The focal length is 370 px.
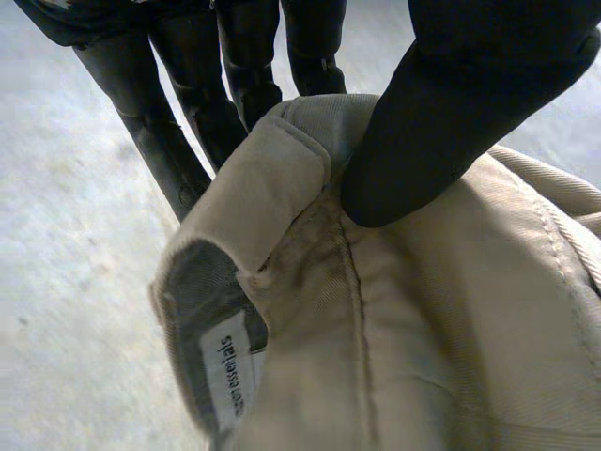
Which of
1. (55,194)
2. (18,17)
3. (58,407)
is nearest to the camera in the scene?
(58,407)

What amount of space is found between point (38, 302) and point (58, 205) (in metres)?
0.19

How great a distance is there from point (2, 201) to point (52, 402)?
15.49 inches

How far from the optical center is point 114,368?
608 mm

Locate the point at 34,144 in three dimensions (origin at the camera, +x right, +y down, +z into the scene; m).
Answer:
(-0.557, -0.176, 0.762)

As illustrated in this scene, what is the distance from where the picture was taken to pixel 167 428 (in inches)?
22.99

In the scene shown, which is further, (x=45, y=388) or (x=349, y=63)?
(x=349, y=63)

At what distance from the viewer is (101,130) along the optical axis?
0.80 meters

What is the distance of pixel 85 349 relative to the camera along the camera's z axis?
61.3 centimetres

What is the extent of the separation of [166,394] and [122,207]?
36.8 cm

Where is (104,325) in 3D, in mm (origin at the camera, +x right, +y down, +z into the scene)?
(-341, 168, 635)

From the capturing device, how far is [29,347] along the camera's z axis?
596 mm

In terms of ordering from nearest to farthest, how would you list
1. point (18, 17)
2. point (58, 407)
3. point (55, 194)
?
point (58, 407)
point (55, 194)
point (18, 17)

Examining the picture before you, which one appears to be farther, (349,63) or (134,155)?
(349,63)

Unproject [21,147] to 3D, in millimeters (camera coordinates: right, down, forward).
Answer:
(-579, -169, 754)

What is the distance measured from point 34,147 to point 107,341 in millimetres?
445

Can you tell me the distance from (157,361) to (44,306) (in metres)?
0.22

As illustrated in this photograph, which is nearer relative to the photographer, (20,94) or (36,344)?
(36,344)

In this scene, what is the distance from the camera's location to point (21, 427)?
1.790 feet

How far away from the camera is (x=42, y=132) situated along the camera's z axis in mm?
777

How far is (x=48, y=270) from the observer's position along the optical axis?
0.66m

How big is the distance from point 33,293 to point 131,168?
29.7 centimetres

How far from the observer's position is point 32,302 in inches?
24.74
